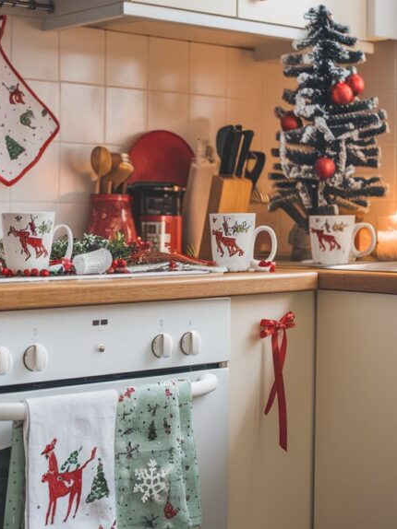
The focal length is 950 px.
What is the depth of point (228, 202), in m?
2.072
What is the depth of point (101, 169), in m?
2.029
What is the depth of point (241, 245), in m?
1.789
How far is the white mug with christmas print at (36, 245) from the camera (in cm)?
154.0
